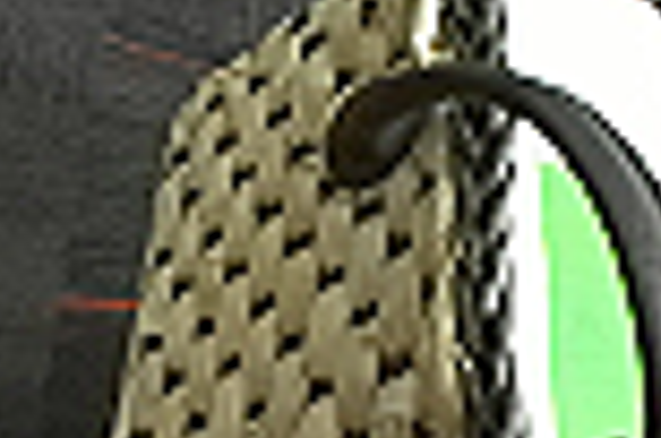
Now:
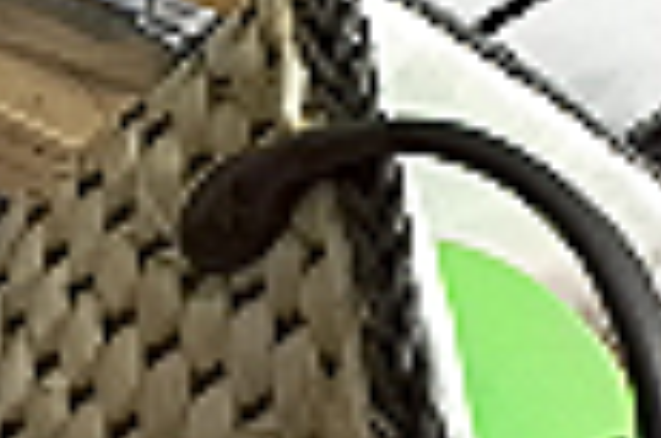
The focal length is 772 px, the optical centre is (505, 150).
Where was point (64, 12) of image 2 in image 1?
out of view
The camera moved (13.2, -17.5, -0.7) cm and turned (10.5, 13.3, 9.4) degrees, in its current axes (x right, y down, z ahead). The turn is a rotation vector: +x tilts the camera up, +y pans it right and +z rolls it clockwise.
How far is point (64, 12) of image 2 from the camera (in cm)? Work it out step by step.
Match in image 1: out of view, so can't triangulate
Depth by eye ≈ 102.8 cm
